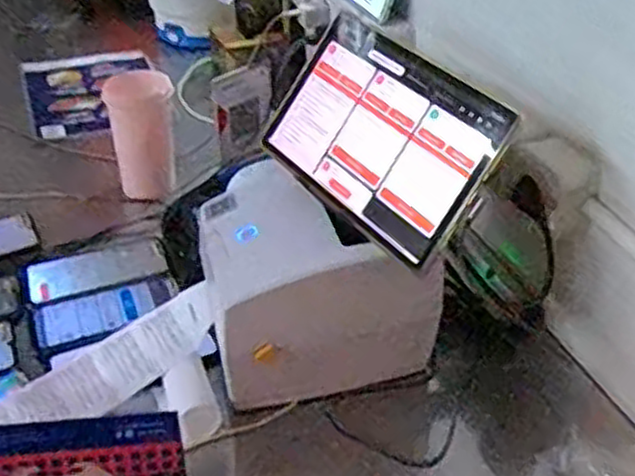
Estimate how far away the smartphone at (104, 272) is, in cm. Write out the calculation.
Edges: (24, 287), (162, 253)
True size across the view ≈ 16.7 cm
Size in pixels = sqrt((162 - 24)^2 + (287 - 253)^2) = 142 px
Focal length ≈ 780 px
Depth = focal length * true size / size in pixels = 780 * 16.7 / 142 = 91.7 cm
